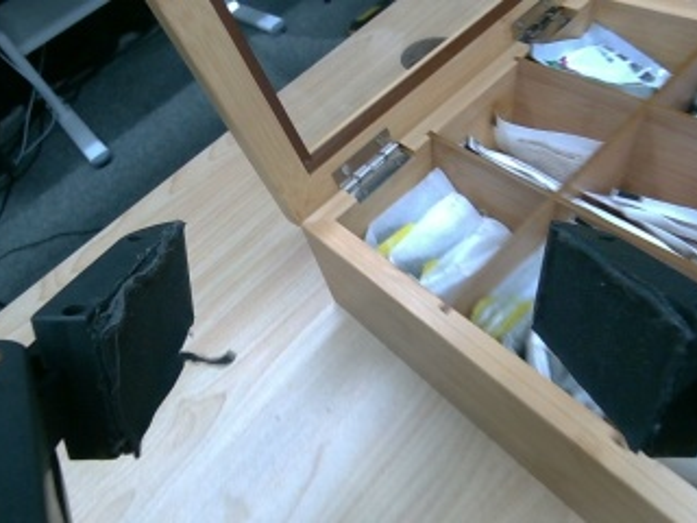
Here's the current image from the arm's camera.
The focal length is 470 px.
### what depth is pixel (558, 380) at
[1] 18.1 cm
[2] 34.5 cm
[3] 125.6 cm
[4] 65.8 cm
1

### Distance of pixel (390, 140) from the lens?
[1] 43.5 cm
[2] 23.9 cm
2

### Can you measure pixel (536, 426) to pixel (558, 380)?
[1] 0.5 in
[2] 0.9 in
2

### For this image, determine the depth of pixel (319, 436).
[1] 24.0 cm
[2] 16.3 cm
1

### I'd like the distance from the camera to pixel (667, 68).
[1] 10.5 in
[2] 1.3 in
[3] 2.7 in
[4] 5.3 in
1

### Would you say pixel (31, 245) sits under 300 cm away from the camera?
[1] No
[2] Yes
2

